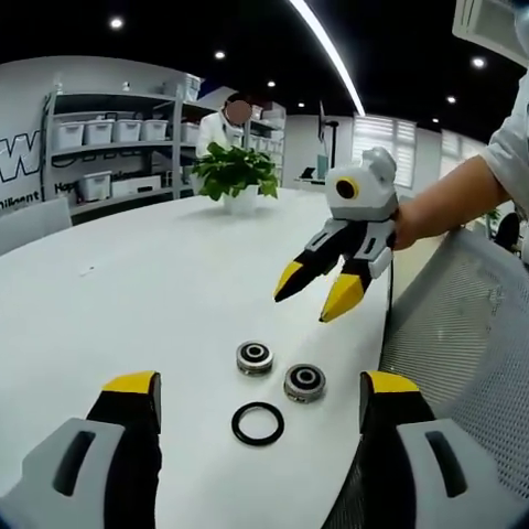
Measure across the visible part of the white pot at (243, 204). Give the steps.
Real size ≈ 13.5 cm
Edge pixels: (224, 200), (256, 200)
Apparent size = 256 - 224 = 32 px
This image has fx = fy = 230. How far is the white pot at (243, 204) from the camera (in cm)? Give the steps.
Distance from the camera = focal length * real size / apparent size = 230 * 13.5 / 32 = 97.0 cm
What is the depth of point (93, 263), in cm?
46.1
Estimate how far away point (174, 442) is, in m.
0.154
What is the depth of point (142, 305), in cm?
33.8
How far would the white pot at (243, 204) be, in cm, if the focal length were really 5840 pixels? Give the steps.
Distance from the camera = focal length * real size / apparent size = 5840 * 13.5 / 32 = 2463.8 cm
